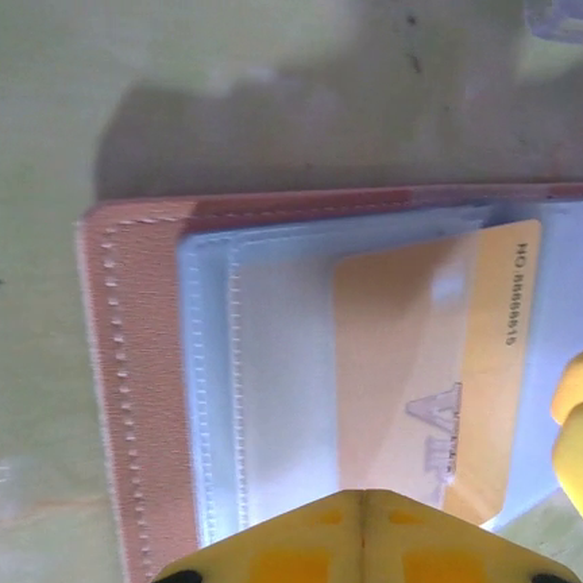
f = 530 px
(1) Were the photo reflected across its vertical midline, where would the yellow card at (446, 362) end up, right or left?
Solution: left
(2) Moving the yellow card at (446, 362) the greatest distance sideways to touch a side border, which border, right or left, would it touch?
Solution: left
